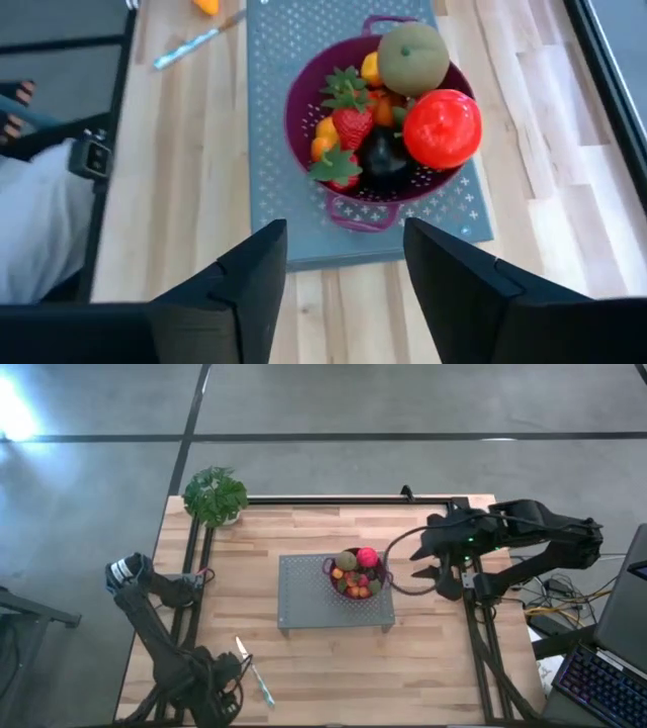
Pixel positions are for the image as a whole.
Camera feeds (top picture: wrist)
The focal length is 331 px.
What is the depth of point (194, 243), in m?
0.439
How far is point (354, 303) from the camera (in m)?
0.403
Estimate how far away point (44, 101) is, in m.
1.582
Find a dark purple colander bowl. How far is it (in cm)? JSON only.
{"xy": [303, 105], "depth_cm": 29.0}
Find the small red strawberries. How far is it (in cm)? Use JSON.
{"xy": [351, 128], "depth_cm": 23.9}
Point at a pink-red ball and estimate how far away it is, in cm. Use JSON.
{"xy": [442, 129], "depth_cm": 21.8}
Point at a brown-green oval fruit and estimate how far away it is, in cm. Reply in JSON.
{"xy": [413, 59], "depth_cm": 22.4}
